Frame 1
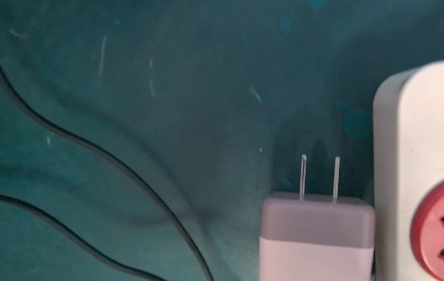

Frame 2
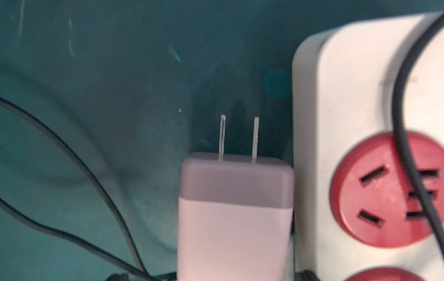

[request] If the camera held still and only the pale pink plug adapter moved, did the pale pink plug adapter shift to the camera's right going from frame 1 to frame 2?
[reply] no
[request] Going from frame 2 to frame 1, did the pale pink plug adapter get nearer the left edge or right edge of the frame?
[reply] right edge
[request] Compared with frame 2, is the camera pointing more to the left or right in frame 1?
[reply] left
